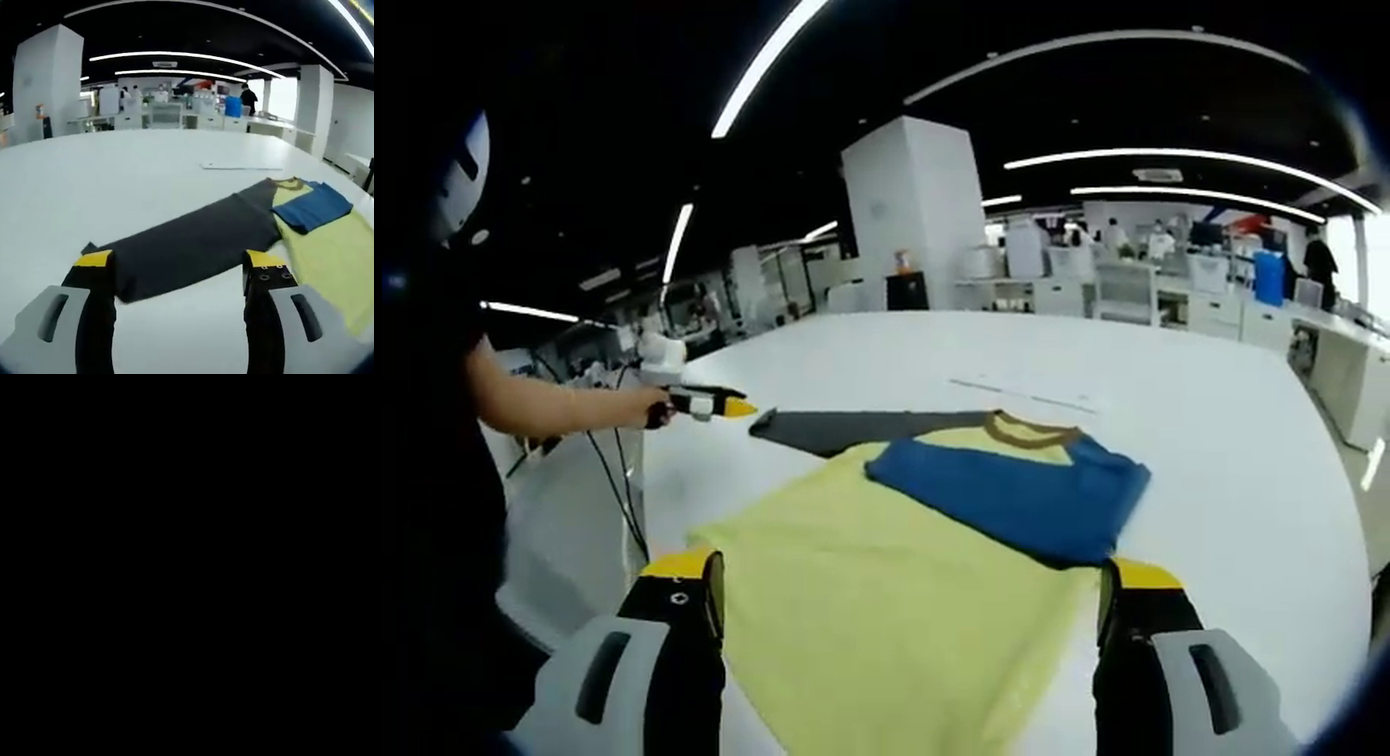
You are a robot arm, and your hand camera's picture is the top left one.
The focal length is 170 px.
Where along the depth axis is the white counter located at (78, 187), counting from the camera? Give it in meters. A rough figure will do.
0.33 m
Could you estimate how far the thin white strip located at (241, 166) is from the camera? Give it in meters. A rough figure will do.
0.50 m
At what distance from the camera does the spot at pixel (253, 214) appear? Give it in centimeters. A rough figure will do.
29 cm
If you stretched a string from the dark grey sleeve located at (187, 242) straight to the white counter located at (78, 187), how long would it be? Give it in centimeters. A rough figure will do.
29 cm
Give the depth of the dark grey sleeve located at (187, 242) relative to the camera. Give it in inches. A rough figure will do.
9 in
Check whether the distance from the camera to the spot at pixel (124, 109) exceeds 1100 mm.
yes
